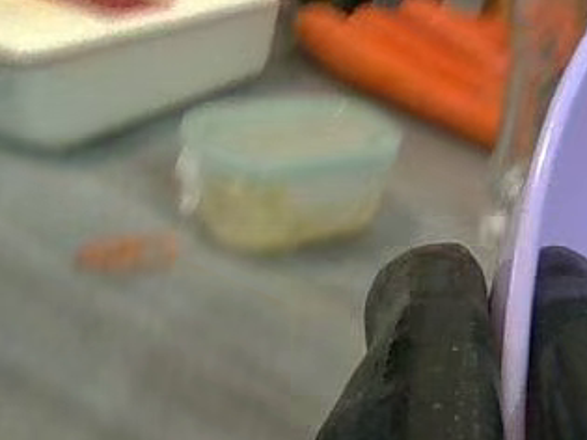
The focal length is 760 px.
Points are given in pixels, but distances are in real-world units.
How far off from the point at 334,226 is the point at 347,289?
4.0cm

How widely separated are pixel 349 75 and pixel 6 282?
0.834 feet

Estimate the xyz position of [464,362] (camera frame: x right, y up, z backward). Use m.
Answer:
(0.015, -0.013, -0.065)

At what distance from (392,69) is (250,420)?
0.898 feet

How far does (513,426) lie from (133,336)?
0.199 meters

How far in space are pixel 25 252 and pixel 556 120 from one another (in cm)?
24.6

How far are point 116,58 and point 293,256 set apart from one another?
150mm

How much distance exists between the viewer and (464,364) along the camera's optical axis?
0.065m

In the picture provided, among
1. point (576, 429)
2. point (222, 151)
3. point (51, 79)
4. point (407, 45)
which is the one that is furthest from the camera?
point (407, 45)

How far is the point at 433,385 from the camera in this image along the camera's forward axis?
63mm

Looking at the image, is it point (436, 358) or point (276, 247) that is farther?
point (276, 247)

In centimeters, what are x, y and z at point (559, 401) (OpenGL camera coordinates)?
(2.2, -1.5, -6.1)

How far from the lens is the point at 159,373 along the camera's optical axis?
0.779 feet

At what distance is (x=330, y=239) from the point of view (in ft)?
1.019

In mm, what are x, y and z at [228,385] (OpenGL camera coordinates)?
(-19, -50, -234)

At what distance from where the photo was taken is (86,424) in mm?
219

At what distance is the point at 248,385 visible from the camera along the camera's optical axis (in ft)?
0.771

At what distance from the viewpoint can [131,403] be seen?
0.226 meters

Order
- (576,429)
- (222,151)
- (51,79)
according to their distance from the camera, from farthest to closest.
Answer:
(51,79) > (222,151) > (576,429)

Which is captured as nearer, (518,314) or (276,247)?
(518,314)

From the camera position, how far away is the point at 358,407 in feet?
0.212

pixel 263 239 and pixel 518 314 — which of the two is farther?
pixel 263 239

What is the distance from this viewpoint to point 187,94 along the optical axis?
42.7 centimetres
